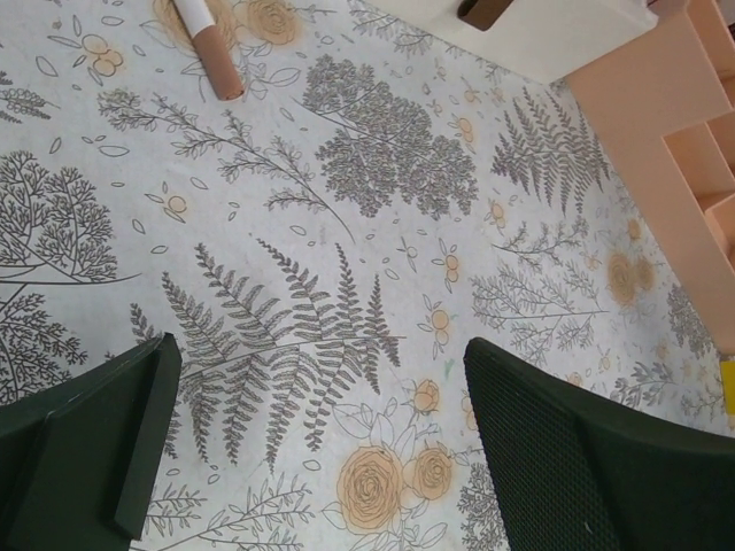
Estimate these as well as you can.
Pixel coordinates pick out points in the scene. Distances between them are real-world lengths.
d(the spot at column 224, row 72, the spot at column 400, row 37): 133 millimetres
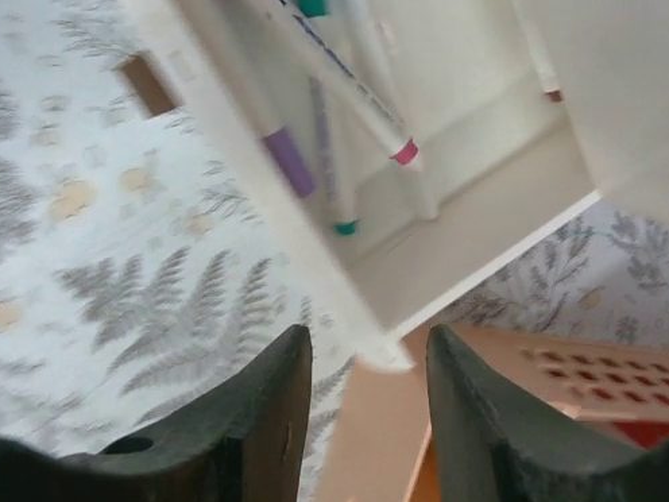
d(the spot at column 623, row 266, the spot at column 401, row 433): 190 millimetres
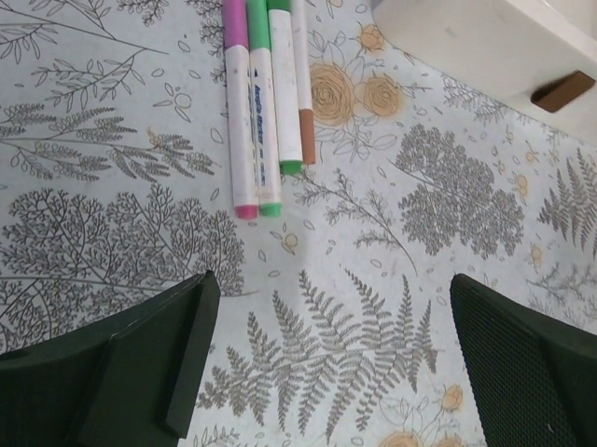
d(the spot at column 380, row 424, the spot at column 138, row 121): 223 millimetres
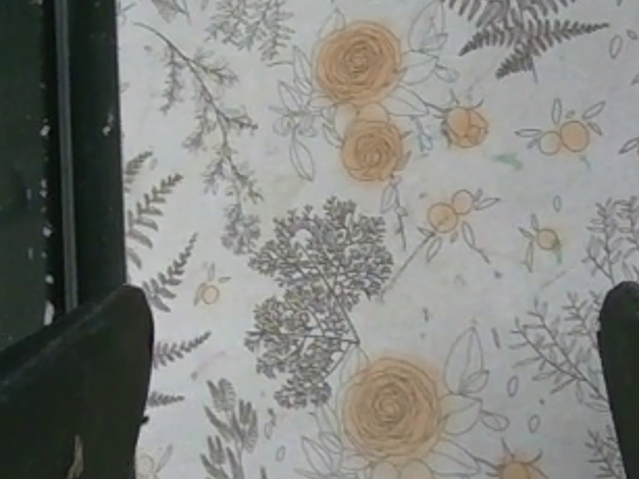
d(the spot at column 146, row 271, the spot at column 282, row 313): 66 millimetres
